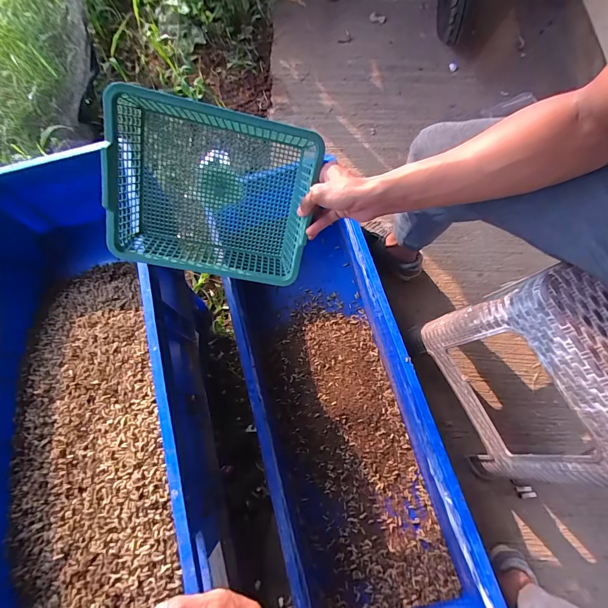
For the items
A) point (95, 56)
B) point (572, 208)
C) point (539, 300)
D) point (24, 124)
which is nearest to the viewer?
point (572, 208)

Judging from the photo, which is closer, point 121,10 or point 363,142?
point 363,142

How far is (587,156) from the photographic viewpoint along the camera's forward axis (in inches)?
13.69

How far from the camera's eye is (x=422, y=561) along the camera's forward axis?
0.718 m

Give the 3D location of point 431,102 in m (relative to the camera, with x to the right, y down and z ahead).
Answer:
(0.416, -0.661, 1.118)

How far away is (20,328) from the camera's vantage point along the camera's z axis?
25.68 inches

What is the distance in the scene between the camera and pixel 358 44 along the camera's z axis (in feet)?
3.998

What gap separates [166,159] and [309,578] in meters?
0.859

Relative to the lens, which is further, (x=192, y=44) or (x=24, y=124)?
(x=192, y=44)

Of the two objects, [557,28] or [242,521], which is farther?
[557,28]

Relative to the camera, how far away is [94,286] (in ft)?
2.369

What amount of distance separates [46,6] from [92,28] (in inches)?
4.87

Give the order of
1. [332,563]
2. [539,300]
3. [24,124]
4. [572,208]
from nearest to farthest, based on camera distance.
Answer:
1. [572,208]
2. [539,300]
3. [332,563]
4. [24,124]

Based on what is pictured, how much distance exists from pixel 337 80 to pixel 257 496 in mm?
1283

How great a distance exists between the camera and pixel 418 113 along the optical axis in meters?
1.106

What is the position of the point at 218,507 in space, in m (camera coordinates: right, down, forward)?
(-0.150, 0.358, 0.600)

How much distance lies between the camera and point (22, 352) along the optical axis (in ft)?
2.128

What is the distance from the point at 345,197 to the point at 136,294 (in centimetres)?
49.6

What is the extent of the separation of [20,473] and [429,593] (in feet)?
2.625

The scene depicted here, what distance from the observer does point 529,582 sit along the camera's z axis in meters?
0.614

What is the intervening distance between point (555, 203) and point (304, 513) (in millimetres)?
749

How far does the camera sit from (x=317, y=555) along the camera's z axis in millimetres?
734

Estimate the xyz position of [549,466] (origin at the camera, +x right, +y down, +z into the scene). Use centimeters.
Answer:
(38.5, 25.6, 53.6)
